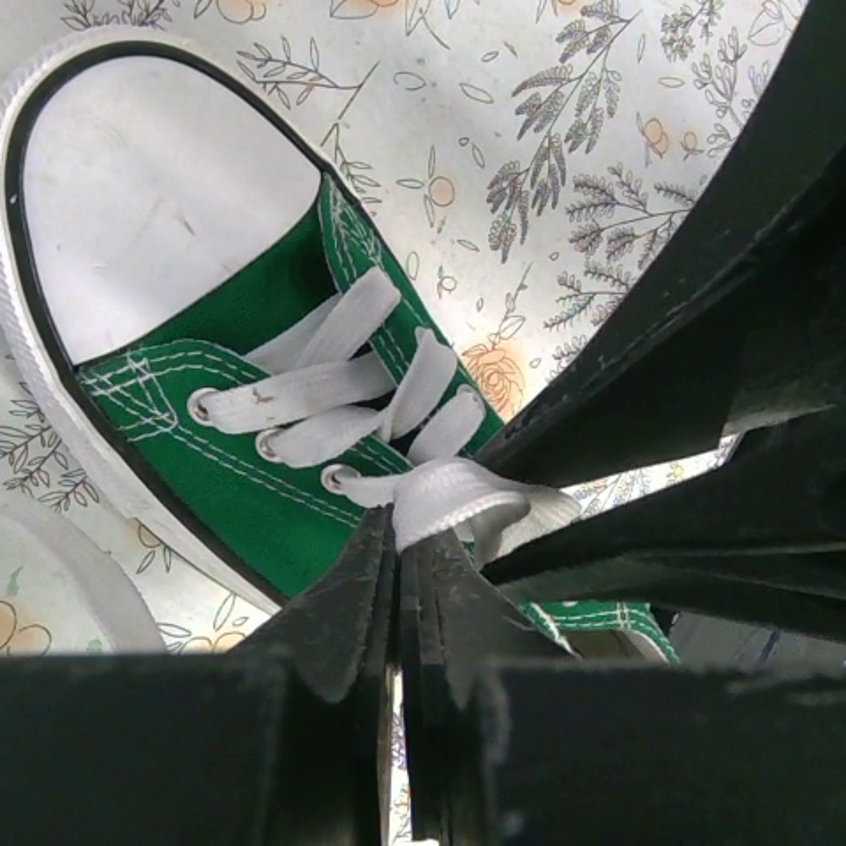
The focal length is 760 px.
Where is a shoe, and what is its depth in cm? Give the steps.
Location: (265, 406)
Edges: (72, 453), (378, 234)
Apparent size = sqrt((378 - 72)^2 + (453 - 234)^2) = 376 px
Physical size ≈ 8.7 cm
Depth = focal length * physical size / apparent size = 760 * 8.7 / 376 = 17.6 cm
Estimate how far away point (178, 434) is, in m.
0.17
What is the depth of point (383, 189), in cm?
22.7
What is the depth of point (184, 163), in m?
0.16
